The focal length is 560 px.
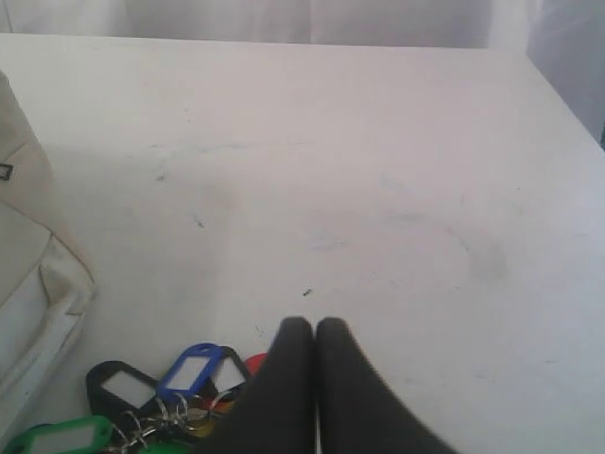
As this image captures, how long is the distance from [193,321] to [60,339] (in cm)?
7.5

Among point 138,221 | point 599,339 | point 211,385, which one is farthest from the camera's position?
point 138,221

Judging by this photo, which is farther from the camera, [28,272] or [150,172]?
[150,172]

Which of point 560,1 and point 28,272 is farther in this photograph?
point 560,1

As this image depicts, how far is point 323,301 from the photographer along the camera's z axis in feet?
1.17

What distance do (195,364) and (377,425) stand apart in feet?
0.79

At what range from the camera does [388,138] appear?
0.52 metres

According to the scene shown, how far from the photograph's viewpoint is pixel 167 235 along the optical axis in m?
0.40

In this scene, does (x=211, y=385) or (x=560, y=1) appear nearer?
(x=211, y=385)

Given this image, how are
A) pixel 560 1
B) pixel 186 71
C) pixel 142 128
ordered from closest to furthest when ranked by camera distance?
pixel 142 128 < pixel 186 71 < pixel 560 1

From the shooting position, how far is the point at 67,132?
51.8 cm

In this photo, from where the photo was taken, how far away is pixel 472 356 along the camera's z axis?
1.061ft

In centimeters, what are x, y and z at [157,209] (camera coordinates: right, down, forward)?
(-10.9, -1.3, 42.9)

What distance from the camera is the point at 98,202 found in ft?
1.42

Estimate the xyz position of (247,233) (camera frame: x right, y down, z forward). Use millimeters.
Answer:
(-40, 5, 408)

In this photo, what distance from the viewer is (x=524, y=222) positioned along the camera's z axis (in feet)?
1.39

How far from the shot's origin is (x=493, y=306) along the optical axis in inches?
14.00

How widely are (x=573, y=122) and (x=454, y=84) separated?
0.431 ft

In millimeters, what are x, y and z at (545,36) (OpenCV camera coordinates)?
(334, -262, 776)

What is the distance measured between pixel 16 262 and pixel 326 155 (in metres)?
0.27

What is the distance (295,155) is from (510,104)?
0.812 feet

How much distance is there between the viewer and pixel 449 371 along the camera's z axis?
0.32 m

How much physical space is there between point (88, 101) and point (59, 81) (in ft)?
0.22
